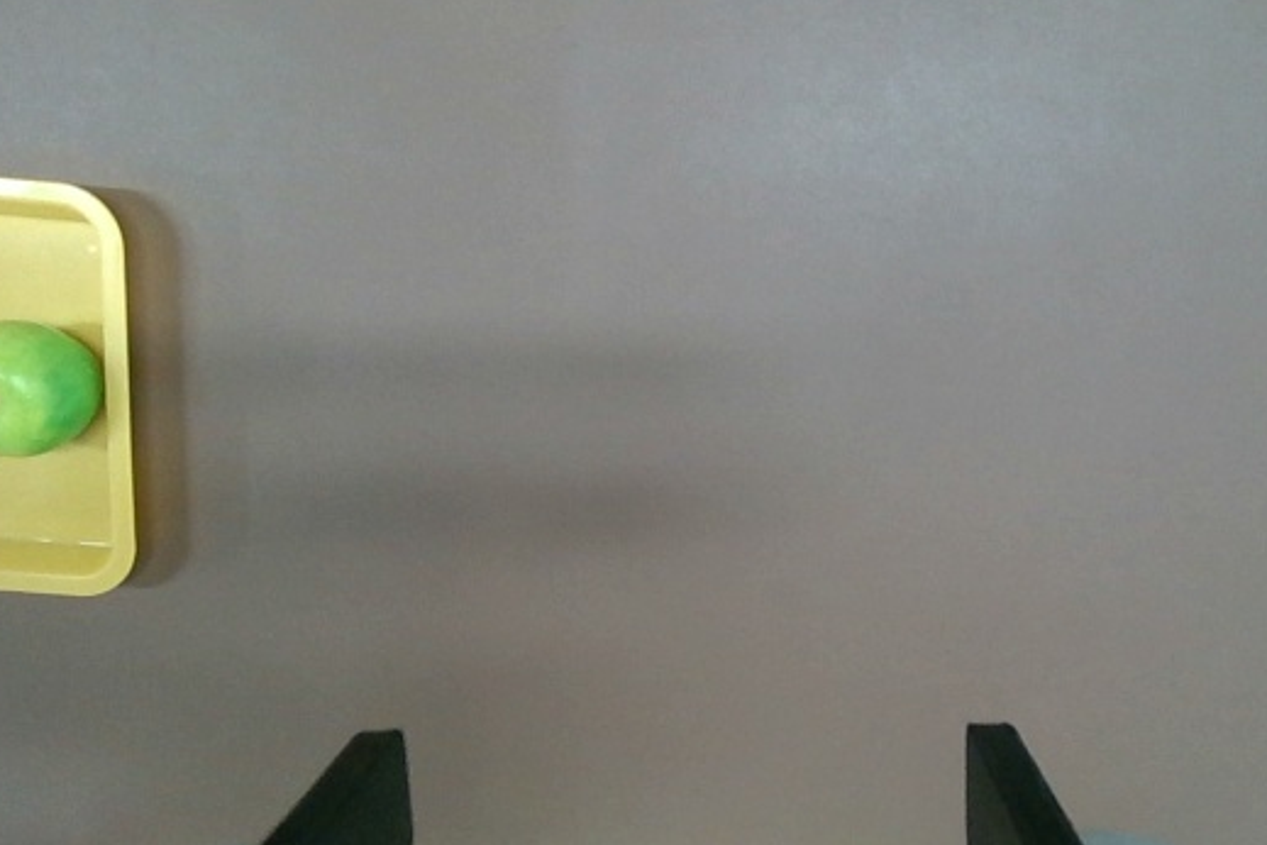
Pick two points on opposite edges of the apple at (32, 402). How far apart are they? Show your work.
Actual span ≈ 7.9 cm
Edge pixels: (32, 323), (32, 455)
Apparent span = 455 - 323 = 132 px
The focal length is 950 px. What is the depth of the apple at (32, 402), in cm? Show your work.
Depth = focal length × actual span / apparent span = 950 × 7.9 / 132 = 56.9 cm
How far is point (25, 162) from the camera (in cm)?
58.6
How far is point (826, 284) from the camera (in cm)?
60.0
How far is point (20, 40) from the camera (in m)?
0.572
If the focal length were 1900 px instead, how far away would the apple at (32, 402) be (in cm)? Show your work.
Depth = focal length × actual span / apparent span = 1900 × 7.9 / 132 = 113.7 cm
